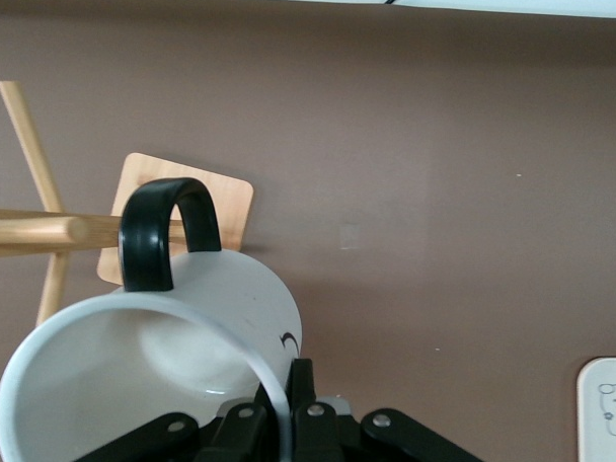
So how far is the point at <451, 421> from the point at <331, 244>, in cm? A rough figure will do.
26 cm
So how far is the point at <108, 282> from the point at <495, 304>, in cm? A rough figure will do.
48 cm
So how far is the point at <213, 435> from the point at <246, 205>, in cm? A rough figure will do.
37 cm
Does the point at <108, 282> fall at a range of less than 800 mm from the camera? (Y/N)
Y
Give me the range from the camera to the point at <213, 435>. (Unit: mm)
113 mm
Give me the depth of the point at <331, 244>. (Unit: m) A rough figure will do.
0.48 m
